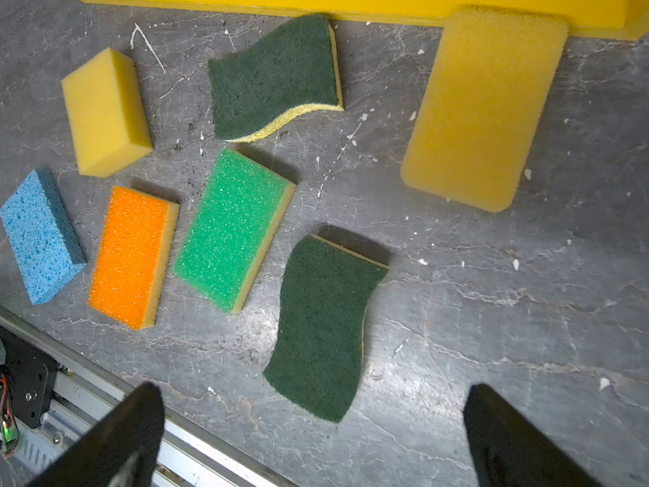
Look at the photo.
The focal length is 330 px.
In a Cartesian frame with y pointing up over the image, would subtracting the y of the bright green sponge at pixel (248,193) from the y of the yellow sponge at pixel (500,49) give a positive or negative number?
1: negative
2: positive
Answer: 2
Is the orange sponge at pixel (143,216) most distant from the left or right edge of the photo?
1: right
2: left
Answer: 1
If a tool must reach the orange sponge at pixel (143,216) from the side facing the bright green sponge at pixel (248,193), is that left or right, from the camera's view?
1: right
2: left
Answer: 1
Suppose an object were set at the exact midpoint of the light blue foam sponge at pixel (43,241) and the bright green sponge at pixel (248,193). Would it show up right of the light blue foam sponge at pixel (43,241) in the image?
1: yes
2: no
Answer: 1
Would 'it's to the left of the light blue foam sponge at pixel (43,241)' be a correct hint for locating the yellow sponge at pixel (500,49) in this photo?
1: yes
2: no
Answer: 2
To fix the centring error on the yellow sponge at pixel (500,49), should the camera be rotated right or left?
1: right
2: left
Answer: 1
